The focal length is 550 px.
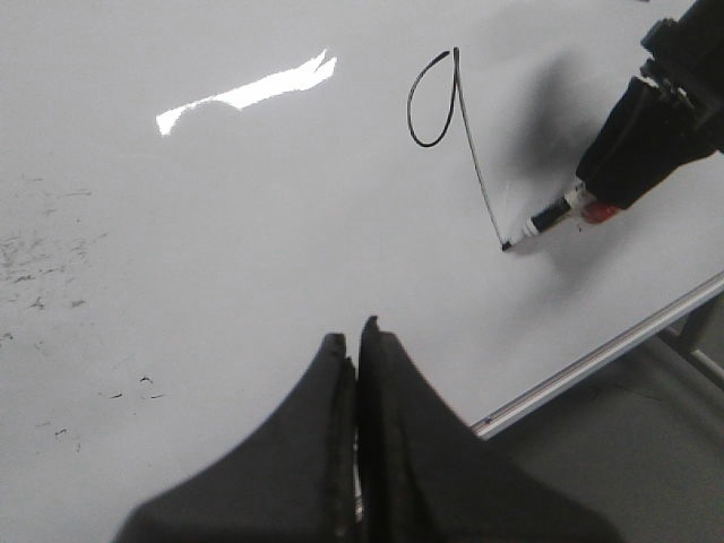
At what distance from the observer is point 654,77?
33.3 cm

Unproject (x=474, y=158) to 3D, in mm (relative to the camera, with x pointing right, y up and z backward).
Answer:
(82, 64, -406)

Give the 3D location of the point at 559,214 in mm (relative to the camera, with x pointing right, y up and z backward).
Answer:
(139, 23, -395)

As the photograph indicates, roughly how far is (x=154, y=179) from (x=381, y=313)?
0.178m

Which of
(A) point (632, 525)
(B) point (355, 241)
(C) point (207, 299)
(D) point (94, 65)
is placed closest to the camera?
(D) point (94, 65)

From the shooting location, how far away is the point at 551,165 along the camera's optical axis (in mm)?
428

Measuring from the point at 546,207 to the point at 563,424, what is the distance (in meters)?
0.886

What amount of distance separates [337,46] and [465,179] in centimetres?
13.0

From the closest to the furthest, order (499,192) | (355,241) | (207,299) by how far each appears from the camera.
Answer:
(207,299), (355,241), (499,192)

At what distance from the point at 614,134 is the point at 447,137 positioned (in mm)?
108

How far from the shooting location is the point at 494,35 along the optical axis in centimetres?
39.5

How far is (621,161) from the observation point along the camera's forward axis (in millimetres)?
356

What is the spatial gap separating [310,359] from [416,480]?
33.5 cm

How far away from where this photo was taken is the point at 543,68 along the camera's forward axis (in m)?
0.411

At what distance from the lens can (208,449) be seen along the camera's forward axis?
37.4cm

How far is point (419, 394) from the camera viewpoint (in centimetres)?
8.6

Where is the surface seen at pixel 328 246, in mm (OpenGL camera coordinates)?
(-24, 0, -380)

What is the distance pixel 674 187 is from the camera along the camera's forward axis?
18.40 inches

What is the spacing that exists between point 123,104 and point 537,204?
0.976 feet

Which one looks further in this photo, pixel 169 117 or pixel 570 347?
pixel 570 347

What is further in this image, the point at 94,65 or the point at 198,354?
the point at 198,354

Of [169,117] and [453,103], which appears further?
[453,103]

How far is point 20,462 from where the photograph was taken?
0.333m
